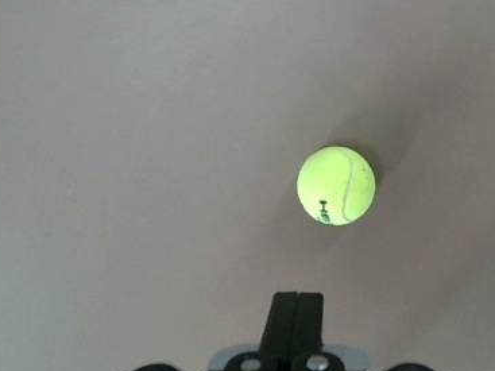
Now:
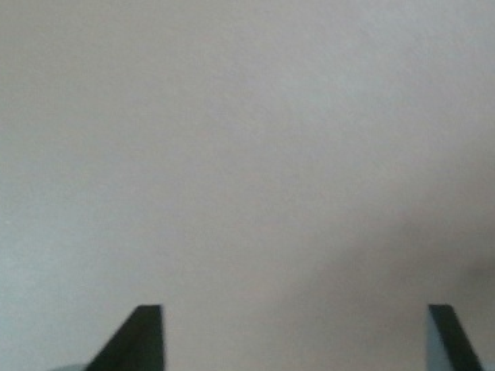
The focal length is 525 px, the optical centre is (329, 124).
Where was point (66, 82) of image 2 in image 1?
[92, 61]
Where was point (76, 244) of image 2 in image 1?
[139, 172]
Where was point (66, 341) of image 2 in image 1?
[154, 240]
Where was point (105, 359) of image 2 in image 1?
on the gripper
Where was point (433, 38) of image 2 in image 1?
out of view
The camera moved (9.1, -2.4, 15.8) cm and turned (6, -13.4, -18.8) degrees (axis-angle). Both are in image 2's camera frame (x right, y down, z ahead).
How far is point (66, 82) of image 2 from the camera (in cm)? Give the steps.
Same point in image 1: (92, 61)
Lens distortion: small
Without the rotation = (92, 61) rotated by (-6, 13.4, 18.8) degrees = (249, 70)
Parallax in x = 249 - 66 = 183 px
Pixels from centre = 249 - 329 = -80 px
Depth = (focal length * move right - pixels from centre * move ahead) / parallax = (525 * 9.1 - (-80) * 15.8) / 183 = (4777.5 - (-1264)) / 183 = 6041.5 / 183 = 33.0 cm
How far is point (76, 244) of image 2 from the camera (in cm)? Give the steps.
Same point in image 1: (139, 172)
Lens distortion: small
Without the rotation = (139, 172) rotated by (-6, 13.4, 18.8) degrees = (253, 181)
Parallax in x = 253 - 76 = 177 px
Pixels from centre = 253 - 329 = -76 px
Depth = (focal length * move right - pixels from centre * move ahead) / parallax = (525 * 9.1 - (-76) * 15.8) / 177 = (4777.5 - (-1200.8)) / 177 = 5978.3 / 177 = 33.8 cm
